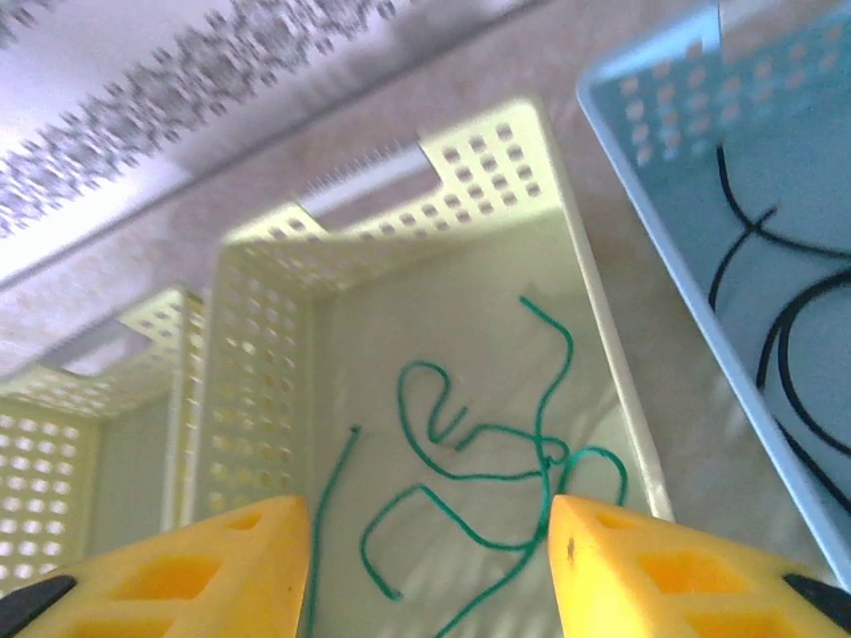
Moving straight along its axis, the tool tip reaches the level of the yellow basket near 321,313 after 26.5 centimetres.
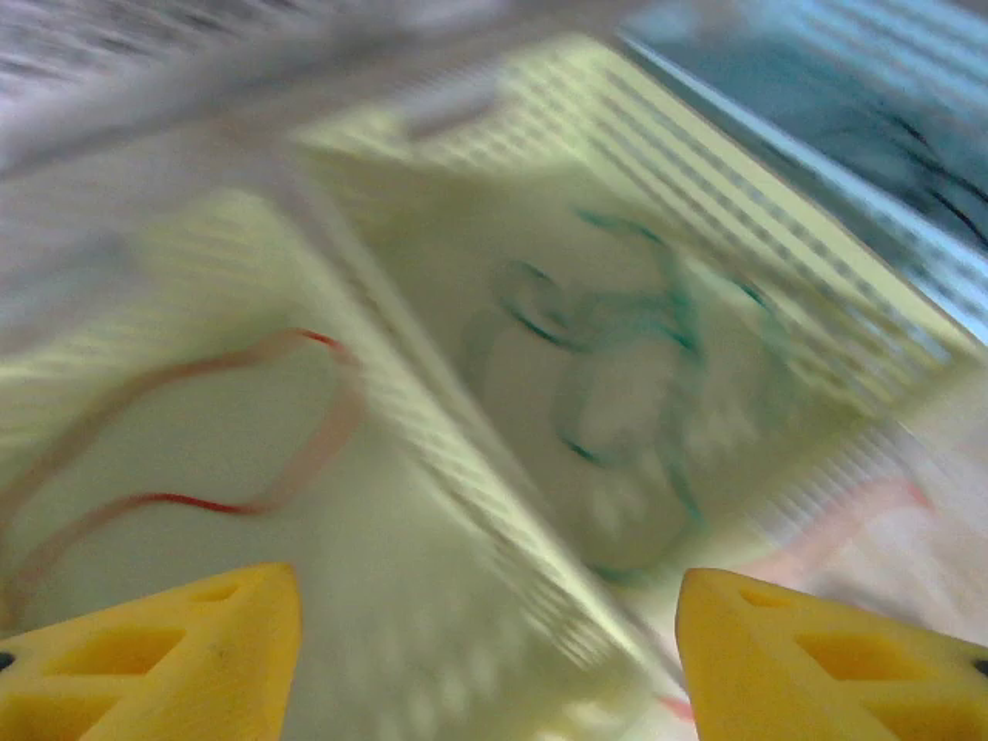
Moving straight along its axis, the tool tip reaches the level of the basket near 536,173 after 37.4 centimetres.
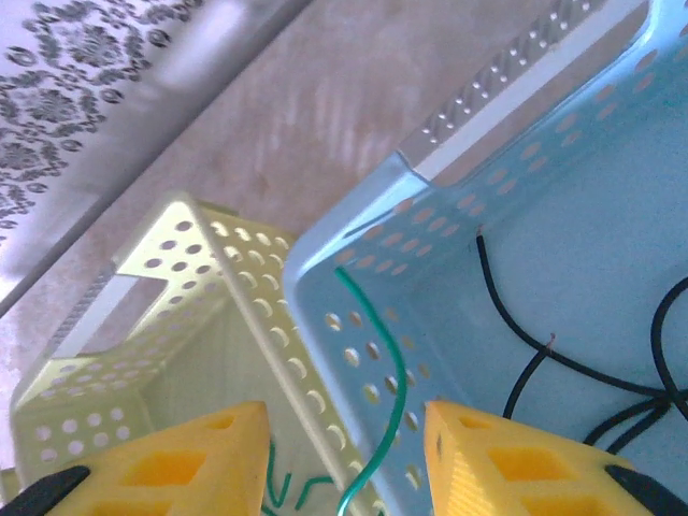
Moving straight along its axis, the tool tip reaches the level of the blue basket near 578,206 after 10.0 centimetres.
